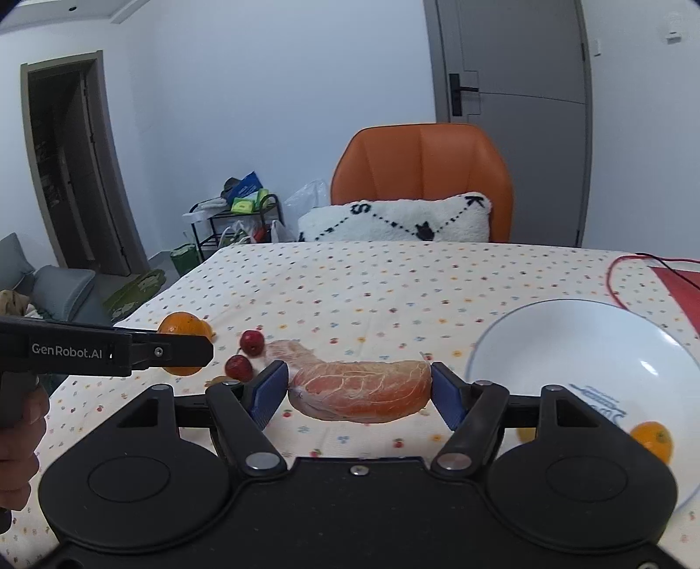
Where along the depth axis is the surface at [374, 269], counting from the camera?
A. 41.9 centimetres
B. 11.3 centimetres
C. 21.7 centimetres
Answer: A. 41.9 centimetres
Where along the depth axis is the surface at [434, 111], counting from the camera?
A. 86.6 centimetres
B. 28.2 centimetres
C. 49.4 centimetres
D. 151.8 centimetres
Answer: D. 151.8 centimetres
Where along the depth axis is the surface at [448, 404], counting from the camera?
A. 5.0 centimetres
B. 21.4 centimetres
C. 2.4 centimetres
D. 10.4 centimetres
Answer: D. 10.4 centimetres
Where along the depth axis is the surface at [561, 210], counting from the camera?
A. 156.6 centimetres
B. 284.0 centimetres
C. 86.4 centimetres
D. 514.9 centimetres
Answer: A. 156.6 centimetres
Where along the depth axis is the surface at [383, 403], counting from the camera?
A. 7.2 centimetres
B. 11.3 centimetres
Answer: B. 11.3 centimetres
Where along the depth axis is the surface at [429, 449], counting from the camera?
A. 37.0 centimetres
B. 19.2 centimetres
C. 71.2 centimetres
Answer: B. 19.2 centimetres
